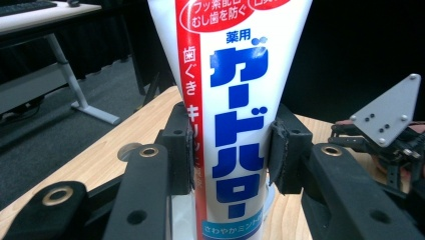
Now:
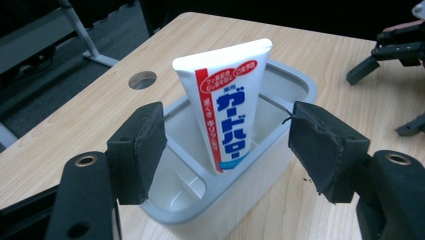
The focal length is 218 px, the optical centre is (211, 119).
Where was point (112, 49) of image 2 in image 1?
[102, 101]
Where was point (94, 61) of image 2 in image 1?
[82, 112]
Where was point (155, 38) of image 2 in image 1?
[146, 109]
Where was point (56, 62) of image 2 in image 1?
[42, 110]
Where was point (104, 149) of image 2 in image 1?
hidden
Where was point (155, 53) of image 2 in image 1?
[145, 124]
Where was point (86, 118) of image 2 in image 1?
hidden
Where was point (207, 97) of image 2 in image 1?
moved
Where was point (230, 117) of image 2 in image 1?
moved
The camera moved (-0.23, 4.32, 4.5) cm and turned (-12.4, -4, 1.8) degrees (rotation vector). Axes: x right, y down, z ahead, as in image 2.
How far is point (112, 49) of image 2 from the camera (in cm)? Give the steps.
Match in image 1: (102, 101)
Lens distortion: small
Without the rotation = (102, 101) rotated by (12.4, 4, -1.8) degrees = (115, 57)
Parallax in y = 57 − 49 = 8 px, too small to triangulate
Depth ≈ 157.9 cm
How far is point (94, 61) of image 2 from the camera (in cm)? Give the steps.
Match in image 1: (82, 112)
Lens distortion: small
Without the rotation = (82, 112) rotated by (12.4, 4, -1.8) degrees = (98, 69)
Parallax in y = 69 − 61 = 8 px, too small to triangulate
Depth ≈ 150.8 cm
